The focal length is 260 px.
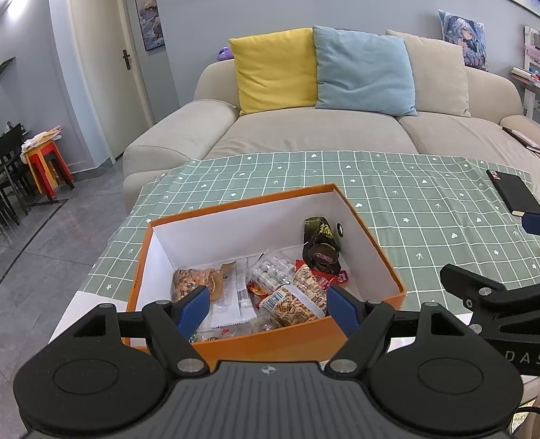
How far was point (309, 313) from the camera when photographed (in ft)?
0.862

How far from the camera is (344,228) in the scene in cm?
38.1

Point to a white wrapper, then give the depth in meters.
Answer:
[232, 302], 0.345 meters

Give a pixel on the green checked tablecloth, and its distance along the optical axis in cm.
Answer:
(424, 204), 49.8 cm

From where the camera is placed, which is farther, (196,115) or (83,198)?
(83,198)

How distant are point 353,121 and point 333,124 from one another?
8.5 cm

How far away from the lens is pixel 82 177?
76.89 inches

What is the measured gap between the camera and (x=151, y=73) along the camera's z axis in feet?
7.498

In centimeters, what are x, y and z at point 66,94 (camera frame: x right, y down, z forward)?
(-166.6, -105.2, 145.9)

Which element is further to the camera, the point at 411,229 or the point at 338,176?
the point at 338,176

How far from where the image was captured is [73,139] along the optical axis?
5.699ft

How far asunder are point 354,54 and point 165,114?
2.299m

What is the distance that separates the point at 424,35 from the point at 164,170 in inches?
59.14

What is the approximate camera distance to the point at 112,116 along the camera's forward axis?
205.4cm

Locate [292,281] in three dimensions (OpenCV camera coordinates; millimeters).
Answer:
(26, 73, 299)

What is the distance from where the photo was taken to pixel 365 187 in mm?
574

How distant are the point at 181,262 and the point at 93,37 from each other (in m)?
2.550

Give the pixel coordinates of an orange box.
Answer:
(386, 265)

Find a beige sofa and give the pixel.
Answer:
(302, 135)

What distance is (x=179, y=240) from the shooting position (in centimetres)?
39.8

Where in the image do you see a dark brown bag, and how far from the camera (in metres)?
[321,244], 0.404 metres

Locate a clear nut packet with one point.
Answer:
[291, 304]

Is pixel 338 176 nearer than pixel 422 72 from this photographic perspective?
Yes
